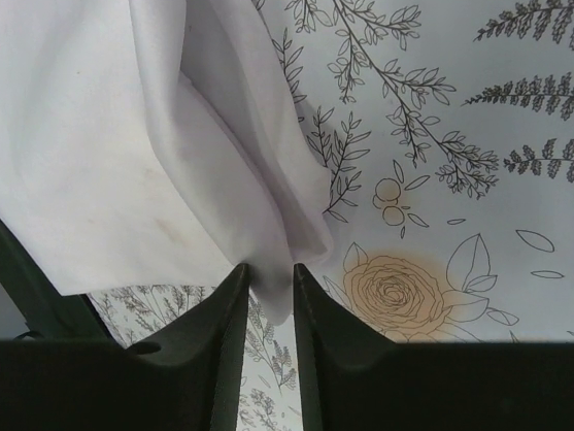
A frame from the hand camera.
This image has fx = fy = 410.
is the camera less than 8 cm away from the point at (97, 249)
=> no
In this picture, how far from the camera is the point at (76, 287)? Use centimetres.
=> around 23.5 cm
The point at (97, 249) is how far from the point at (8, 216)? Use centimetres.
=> around 5.3 cm
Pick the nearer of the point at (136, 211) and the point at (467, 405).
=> the point at (467, 405)
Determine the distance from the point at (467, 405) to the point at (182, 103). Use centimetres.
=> around 11.1 cm
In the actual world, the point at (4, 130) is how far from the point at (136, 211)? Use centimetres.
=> around 6.9 cm
